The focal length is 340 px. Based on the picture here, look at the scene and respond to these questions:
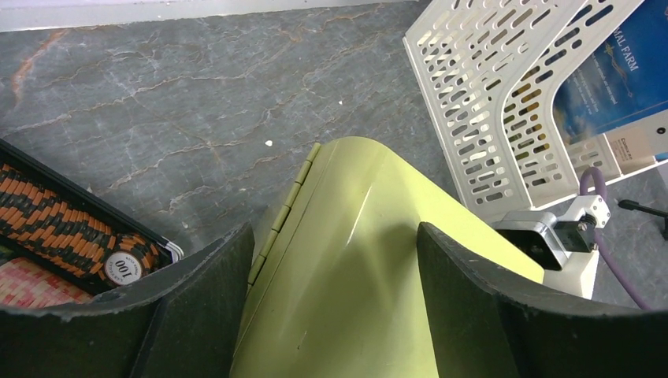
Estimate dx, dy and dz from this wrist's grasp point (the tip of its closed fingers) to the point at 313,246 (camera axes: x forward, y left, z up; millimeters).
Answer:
(-14, 8, -3)

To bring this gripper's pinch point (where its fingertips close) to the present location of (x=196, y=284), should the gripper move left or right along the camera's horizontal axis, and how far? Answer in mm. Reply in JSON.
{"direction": "left", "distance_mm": 34}

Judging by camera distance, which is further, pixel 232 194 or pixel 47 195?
pixel 232 194

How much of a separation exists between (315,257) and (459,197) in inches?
12.67

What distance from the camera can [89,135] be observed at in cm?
28.8

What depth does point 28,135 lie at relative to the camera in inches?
10.74

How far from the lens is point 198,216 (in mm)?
304

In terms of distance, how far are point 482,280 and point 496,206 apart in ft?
1.03

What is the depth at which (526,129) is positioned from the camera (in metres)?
0.40

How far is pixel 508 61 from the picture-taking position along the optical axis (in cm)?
32.3

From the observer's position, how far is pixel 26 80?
11.06 inches

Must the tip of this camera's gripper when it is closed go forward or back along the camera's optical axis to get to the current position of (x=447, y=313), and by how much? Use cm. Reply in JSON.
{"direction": "back", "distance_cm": 4.2}

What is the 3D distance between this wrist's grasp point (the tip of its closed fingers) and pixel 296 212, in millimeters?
20

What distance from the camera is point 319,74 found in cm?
38.5

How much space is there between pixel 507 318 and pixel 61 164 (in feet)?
1.11

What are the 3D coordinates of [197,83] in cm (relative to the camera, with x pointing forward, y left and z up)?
(33.2, 13.9, 10.4)

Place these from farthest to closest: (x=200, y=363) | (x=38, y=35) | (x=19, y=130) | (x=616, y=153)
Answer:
1. (x=616, y=153)
2. (x=38, y=35)
3. (x=19, y=130)
4. (x=200, y=363)

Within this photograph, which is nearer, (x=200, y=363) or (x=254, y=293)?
(x=200, y=363)

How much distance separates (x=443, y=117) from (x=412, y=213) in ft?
0.96

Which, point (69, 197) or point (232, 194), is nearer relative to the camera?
point (69, 197)

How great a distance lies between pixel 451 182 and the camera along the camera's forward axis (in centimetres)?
41.6

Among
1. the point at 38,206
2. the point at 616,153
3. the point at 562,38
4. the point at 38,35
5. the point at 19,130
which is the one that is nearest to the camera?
the point at 38,206

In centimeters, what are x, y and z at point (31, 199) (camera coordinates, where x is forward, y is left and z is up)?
(23.3, 21.3, -0.6)

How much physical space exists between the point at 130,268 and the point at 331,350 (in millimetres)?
198

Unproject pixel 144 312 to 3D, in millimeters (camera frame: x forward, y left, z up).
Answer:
(64, 37, -23)

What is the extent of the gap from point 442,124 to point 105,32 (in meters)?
0.36

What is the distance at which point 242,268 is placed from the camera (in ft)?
0.42
